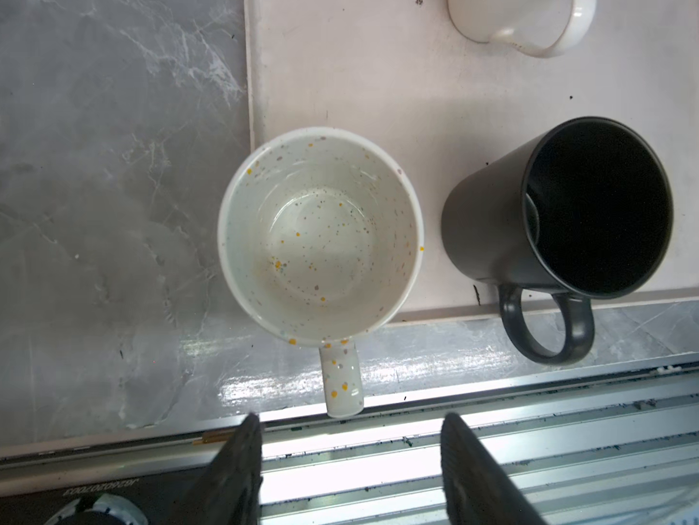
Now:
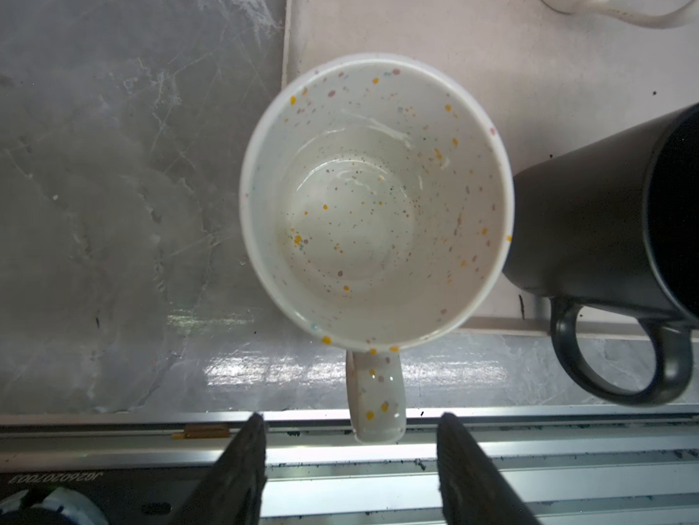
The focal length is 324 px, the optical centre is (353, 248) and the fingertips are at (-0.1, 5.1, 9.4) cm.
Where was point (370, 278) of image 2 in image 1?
[342, 288]
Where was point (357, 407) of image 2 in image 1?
[325, 390]
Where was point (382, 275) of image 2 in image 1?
[351, 285]
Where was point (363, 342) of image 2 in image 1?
[320, 340]
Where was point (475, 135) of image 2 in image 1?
[389, 174]
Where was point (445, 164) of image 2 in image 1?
[379, 193]
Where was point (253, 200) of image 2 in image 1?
[228, 247]
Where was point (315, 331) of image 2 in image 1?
[284, 336]
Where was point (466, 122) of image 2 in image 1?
[381, 166]
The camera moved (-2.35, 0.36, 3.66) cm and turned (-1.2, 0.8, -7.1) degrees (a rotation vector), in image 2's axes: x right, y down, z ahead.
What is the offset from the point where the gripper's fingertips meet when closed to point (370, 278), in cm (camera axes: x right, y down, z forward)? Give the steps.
Match in image 1: (342, 288)
Lens distortion: small
With the camera's turn undone = (342, 288) rotated by (1.2, -0.8, 7.1) degrees = (333, 279)
Disparity in x = 333 - 370 = -37 px
Pixels from centre = 333 - 353 = -20 px
Depth = (focal length * move right - pixels from centre * move ahead) / disparity = (324 * (-2.35) - (-20) * 3.66) / (-37) = (-761.4 - (-73.2)) / (-37) = -688.2 / (-37) = 18.6 cm
Right of the camera = (x - centre x) * depth / focal length = (370 - 353) * 18.6 / 324 = 1.0 cm
Down from the camera = (y - centre y) * depth / focal length = (278 - 248) * 18.6 / 324 = 1.7 cm
From the fingertips = (right, down, depth) - fingertips = (1.0, 1.7, 18.6) - (-0.1, 5.1, 9.4) = (1.1, -3.4, 9.2) cm
If I closed now, would that point be between the fingertips? no
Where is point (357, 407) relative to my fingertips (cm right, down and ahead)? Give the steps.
Match in image 1: (325, 390)
Lens distortion: small
With the camera's turn undone = (325, 390) rotated by (1.2, -0.8, 7.1) degrees = (304, 377)
Disparity in x = 304 - 357 = -53 px
Pixels from centre = 304 - 353 = -49 px
Depth = (focal length * move right - pixels from centre * move ahead) / disparity = (324 * (-2.35) - (-49) * 3.66) / (-53) = (-761.4 - (-179.34)) / (-53) = -582.06 / (-53) = 11.0 cm
Right of the camera ≈ 0.2 cm
Down from the camera ≈ 5.0 cm
From the fingertips = (right, down, depth) - fingertips = (0.2, 5.0, 11.0) - (-0.1, 5.1, 9.4) = (0.3, -0.1, 1.6) cm
If I closed now, would that point be between the fingertips? maybe
